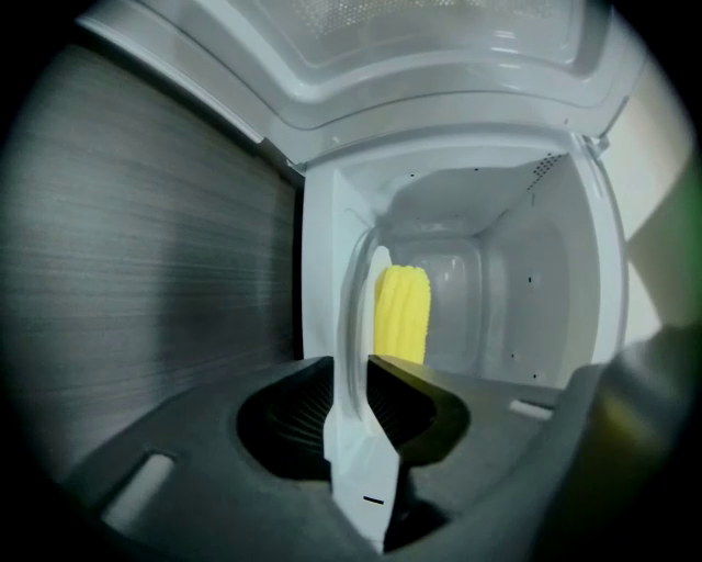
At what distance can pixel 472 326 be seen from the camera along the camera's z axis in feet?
0.91

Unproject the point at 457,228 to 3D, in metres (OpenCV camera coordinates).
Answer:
(0.178, -0.084, 0.242)

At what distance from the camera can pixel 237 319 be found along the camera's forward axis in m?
0.09

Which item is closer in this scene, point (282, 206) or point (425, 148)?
point (425, 148)

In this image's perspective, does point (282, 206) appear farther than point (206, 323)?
Yes

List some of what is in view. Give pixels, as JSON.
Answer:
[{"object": "yellow corn cob", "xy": [403, 313]}, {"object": "white plate", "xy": [354, 439]}]

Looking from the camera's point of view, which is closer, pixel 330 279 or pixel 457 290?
pixel 330 279

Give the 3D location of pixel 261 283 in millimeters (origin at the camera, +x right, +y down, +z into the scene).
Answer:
(-61, 3, 106)

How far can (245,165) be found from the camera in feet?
0.29

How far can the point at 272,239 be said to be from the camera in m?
0.11

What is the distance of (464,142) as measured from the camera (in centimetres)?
7.4

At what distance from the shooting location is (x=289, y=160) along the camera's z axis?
0.342 ft

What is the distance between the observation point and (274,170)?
110 millimetres

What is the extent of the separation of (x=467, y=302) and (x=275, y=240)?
33.5cm

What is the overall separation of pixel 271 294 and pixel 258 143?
0.11 m

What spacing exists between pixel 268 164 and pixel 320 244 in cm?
7.7

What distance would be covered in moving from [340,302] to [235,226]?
8.4 cm

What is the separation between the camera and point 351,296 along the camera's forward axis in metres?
0.12
